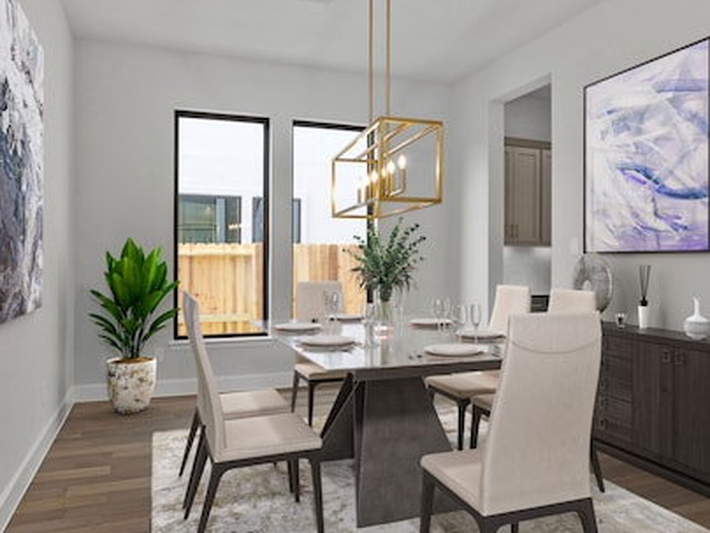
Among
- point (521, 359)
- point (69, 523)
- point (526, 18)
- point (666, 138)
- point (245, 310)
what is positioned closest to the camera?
point (521, 359)

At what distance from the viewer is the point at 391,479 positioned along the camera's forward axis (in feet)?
8.34

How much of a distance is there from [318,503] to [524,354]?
1111 millimetres

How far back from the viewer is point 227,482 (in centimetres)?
298

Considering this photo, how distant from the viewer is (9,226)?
249 cm

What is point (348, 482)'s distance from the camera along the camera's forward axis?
2.98 metres

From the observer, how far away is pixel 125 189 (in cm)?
487

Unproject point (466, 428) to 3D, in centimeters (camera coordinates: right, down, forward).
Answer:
(76, 110, 393)

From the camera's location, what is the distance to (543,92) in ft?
19.1

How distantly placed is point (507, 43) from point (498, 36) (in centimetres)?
19

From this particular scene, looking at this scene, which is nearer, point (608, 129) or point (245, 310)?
point (608, 129)

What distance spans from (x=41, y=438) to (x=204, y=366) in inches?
69.7

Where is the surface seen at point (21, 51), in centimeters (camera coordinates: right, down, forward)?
(-153, -99, 273)

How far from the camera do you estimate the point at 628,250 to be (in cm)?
362

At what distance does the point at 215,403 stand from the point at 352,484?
1.10 m

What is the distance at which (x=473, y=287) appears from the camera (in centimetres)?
544

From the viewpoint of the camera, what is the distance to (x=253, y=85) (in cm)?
520

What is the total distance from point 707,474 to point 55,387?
3848mm

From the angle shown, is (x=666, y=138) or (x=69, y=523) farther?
(x=666, y=138)

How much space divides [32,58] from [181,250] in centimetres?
235

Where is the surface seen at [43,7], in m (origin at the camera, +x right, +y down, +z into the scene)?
(-1.80, -1.49, 3.42)

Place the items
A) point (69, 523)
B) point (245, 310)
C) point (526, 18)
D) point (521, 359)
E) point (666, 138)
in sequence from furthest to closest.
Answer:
point (245, 310) > point (526, 18) > point (666, 138) > point (69, 523) > point (521, 359)

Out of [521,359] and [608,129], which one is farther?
[608,129]
